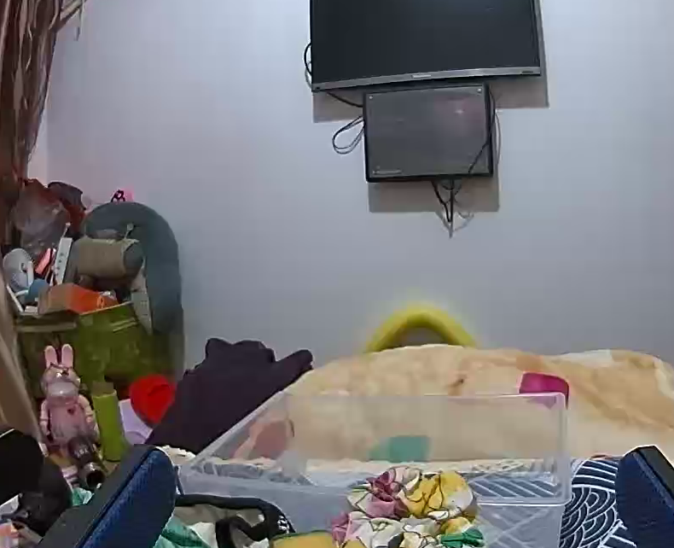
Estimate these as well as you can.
What is the distance between the camera and pixel [32, 23]? Round it.

About 186 cm

What's the camera's distance to pixel [642, 413]? Round it.

About 73 cm

Can you estimate how far pixel [642, 413] is from pixel [424, 113]? Round it.

About 110 cm

